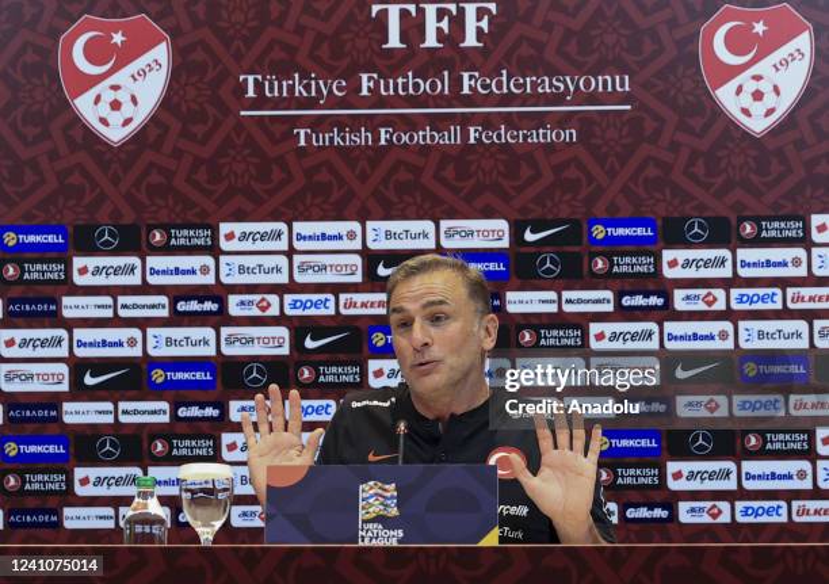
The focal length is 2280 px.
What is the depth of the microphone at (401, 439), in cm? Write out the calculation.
Opposite edges: (401, 419), (401, 464)
Physical size across the line of sight ≈ 9.2 cm
Size in pixels = 464 - 419 = 45 px
Depth = focal length × physical size / size in pixels = 2280 × 9.2 / 45 = 466.1 cm
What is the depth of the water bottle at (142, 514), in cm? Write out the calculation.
Opposite edges: (145, 476), (145, 544)
Physical size across the line of sight ≈ 12.7 cm
Size in pixels = 544 - 476 = 68 px
Depth = focal length × physical size / size in pixels = 2280 × 12.7 / 68 = 425.8 cm
